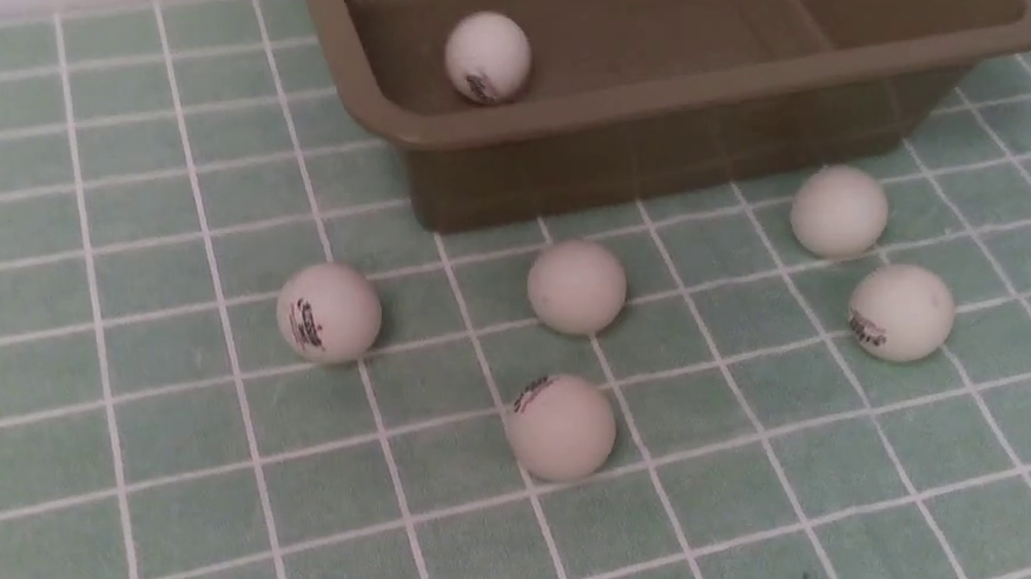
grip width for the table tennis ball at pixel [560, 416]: 3.9 cm
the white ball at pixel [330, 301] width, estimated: 3.9 cm
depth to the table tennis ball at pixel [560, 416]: 37.5 cm
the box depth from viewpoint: 40.9 cm
